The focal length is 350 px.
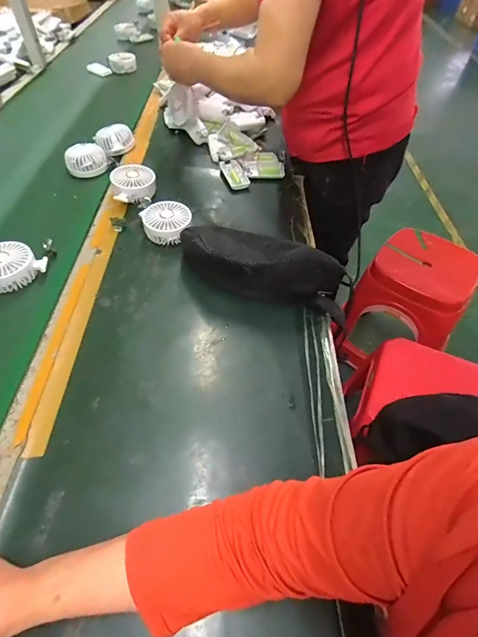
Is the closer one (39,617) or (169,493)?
(39,617)

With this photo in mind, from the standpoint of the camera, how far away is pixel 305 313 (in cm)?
56.6

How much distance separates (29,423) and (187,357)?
0.213m

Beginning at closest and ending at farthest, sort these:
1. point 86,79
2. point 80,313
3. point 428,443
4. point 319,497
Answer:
point 319,497 → point 80,313 → point 428,443 → point 86,79

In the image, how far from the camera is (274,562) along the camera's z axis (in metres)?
0.299

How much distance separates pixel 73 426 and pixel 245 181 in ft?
1.930

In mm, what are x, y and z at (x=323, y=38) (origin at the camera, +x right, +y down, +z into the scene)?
(146, -483, 595)

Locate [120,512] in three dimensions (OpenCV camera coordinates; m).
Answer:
(-0.129, 0.211, 0.378)

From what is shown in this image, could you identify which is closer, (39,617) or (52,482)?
(39,617)

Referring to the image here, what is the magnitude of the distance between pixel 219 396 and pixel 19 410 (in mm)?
256

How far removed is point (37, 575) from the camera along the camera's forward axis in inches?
11.94

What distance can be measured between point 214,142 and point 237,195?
18.0 cm

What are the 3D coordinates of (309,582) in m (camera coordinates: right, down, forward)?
(0.057, 0.213, 0.279)

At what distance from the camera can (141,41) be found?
132.6 centimetres

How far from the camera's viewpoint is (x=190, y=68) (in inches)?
26.07

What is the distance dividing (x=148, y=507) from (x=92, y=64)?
1.371 m

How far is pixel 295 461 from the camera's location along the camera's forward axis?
424mm

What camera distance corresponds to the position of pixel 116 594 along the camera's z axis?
310 mm

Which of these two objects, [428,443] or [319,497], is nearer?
[319,497]

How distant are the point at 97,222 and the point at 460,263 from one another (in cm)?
98.1

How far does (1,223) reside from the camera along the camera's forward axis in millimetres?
665

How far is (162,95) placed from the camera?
39.44 inches

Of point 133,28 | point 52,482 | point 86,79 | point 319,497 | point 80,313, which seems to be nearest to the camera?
point 319,497
